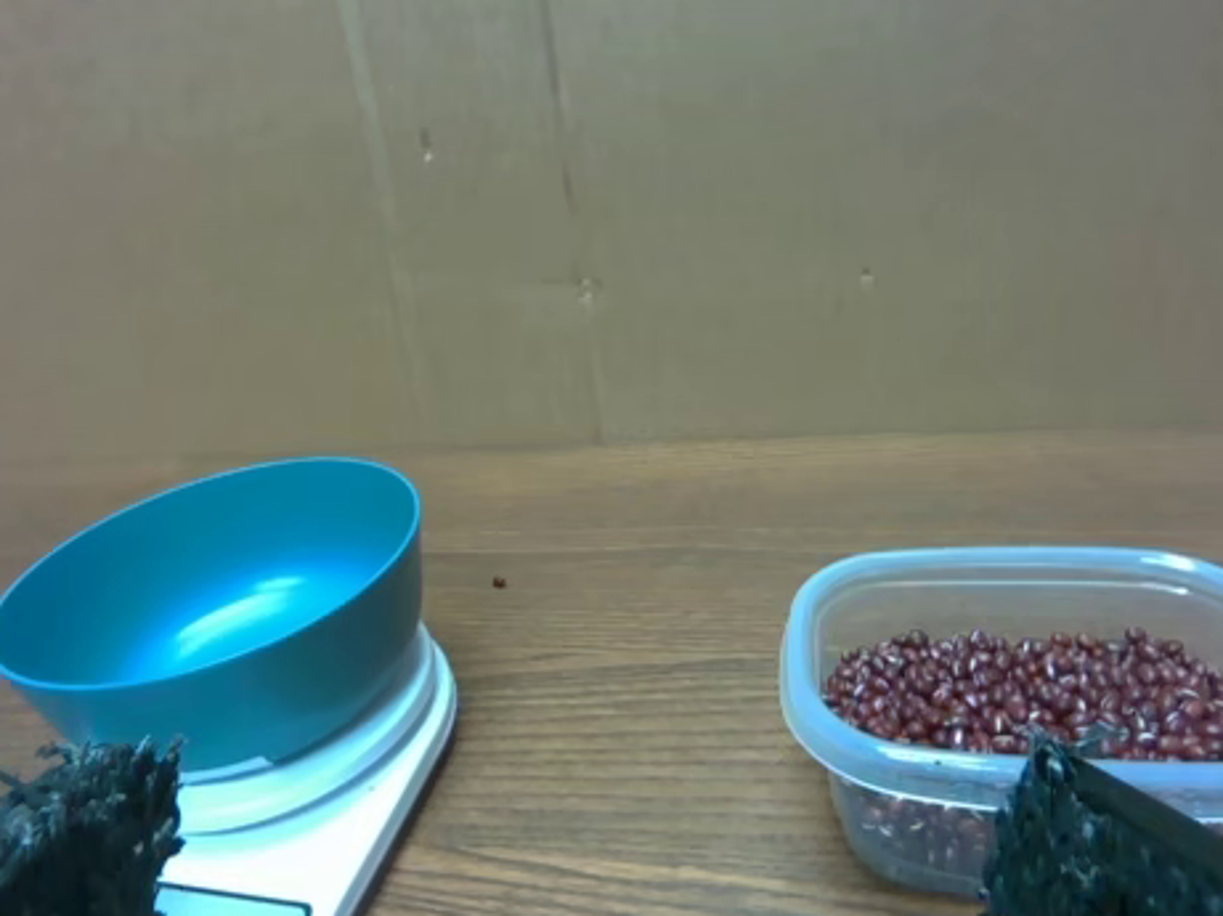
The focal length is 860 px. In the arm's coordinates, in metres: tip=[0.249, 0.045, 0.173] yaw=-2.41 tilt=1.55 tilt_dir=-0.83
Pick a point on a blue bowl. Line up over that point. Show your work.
Blue bowl: at (208, 625)
Where the gripper would land: below the picture
Error right in the picture ≈ -0.205 m
Error up in the picture ≈ 0.259 m
Picture right, in the arm's axes = (cos(yaw), sin(yaw)) = (cos(-2.41), sin(-2.41)) = (-0.744, -0.668)
Picture up, in the arm's axes = (-sin(yaw), cos(yaw)) = (0.668, -0.744)
Move = error right × picture right + error up × picture up = -0.205 × (-0.744, -0.668) + 0.259 × (0.668, -0.744) = (0.326, -0.056) m
Goal = tip + move = (0.249, 0.045) + (0.326, -0.056) = (0.575, -0.011) m
Length of the move = √(0.326² + (-0.056)²) = 0.331 m
Lined up before the move (within 0.02 m)? 0.331 ≥ 0.02, so no
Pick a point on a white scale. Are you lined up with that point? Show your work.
White scale: at (295, 821)
Where the gripper would land: below the picture
Error right in the picture ≈ -0.134 m
Error up in the picture ≈ 0.155 m
Picture right, in the arm's axes = (cos(yaw), sin(yaw)) = (cos(-2.41), sin(-2.41)) = (-0.744, -0.668)
Picture up, in the arm's axes = (-sin(yaw), cos(yaw)) = (0.668, -0.744)
Move = error right × picture right + error up × picture up = -0.134 × (-0.744, -0.668) + 0.155 × (0.668, -0.744) = (0.203, -0.026) m
Goal = tip + move = (0.249, 0.045) + (0.203, -0.026) = (0.452, 0.019) m
Length of the move = √(0.203² + (-0.026)²) = 0.205 m
Lined up (within 0.02 m)? 0.205 ≥ 0.02, so no
